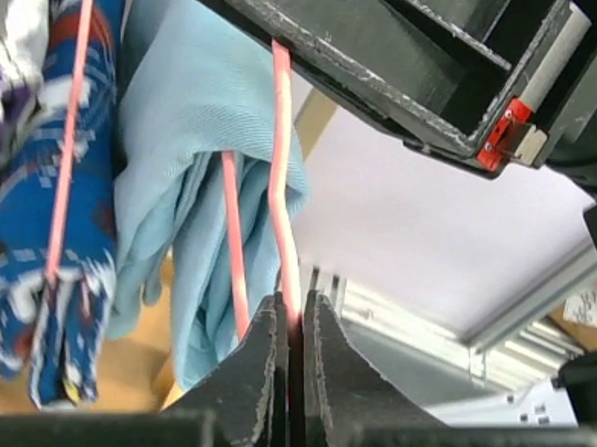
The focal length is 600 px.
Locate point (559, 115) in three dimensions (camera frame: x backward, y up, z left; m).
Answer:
(-0.150, 0.027, -0.066)

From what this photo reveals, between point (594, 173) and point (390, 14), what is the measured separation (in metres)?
0.095

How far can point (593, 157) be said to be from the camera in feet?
0.623

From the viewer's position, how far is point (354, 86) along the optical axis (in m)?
0.151

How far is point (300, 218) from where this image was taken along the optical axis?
2.428ft

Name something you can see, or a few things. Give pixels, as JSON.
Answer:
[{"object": "trousers", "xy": [200, 49]}]

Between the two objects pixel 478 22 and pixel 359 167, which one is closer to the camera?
pixel 478 22

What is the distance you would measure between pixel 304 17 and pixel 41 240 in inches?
8.16

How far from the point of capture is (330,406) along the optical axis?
0.080 m

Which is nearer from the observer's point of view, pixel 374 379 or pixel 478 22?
pixel 374 379

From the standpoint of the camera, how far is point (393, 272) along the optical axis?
2.544 ft

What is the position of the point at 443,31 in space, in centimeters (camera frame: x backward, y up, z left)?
(-14.8, 4.8, -3.6)

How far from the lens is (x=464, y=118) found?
15.4 centimetres

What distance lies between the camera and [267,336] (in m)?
0.112

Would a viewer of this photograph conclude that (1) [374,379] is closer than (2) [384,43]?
Yes

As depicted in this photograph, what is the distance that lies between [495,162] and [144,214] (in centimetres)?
19.2

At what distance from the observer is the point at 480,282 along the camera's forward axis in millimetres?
758

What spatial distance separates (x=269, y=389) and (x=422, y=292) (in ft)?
2.380
